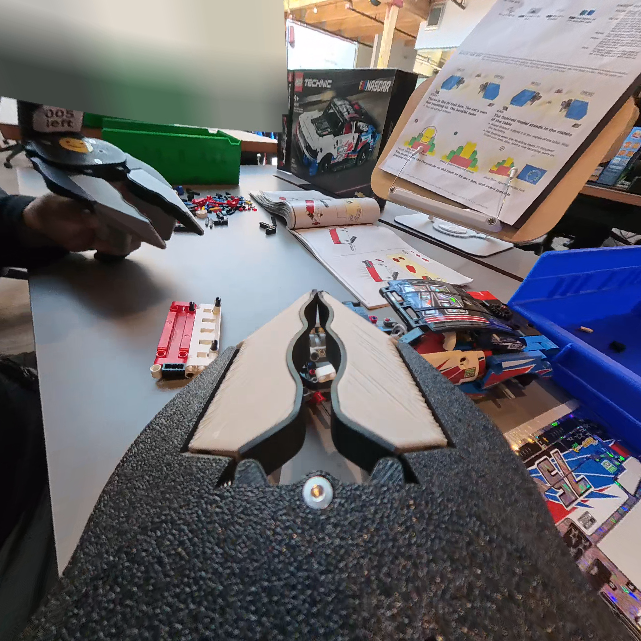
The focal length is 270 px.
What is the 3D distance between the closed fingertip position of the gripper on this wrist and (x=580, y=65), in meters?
0.590

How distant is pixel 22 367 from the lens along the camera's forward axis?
30.3 cm

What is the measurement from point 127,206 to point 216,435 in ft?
0.895

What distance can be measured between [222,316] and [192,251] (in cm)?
16.4

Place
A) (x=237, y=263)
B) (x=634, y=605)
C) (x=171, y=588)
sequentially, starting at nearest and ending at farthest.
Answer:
(x=171, y=588), (x=634, y=605), (x=237, y=263)

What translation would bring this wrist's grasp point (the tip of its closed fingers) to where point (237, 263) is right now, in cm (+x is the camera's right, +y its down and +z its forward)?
(-11.6, -6.6, 22.5)

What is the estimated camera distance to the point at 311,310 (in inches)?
4.84

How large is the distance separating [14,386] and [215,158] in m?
0.597

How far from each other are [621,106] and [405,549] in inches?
24.13

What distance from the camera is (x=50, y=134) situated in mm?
262

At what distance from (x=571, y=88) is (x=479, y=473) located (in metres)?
0.614

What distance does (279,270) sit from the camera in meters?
0.376

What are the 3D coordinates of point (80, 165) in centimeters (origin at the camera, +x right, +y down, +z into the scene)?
(-22.6, -14.6, 25.3)

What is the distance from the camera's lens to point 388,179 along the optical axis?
0.550 metres

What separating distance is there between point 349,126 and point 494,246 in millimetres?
444

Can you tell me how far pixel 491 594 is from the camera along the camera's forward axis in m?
0.040

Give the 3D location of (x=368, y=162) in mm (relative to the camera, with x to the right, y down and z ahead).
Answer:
(113, -376, 640)

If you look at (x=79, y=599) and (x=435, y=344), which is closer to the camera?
(x=79, y=599)

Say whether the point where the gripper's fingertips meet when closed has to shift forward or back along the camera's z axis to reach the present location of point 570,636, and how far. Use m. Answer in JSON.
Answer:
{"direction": "back", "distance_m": 0.116}

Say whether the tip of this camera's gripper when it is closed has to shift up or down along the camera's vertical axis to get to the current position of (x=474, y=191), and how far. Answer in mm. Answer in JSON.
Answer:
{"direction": "up", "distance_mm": 206}

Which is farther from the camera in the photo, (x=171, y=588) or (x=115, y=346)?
(x=115, y=346)

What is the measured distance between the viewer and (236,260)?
15.18 inches

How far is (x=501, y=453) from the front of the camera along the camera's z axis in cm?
6.3

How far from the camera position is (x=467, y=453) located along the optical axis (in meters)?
0.063

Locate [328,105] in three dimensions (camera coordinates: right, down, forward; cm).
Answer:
(2.1, -55.0, 68.7)

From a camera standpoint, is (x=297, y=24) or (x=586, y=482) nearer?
(x=586, y=482)

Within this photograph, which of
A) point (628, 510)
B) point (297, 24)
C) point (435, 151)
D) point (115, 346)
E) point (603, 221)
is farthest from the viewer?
point (297, 24)
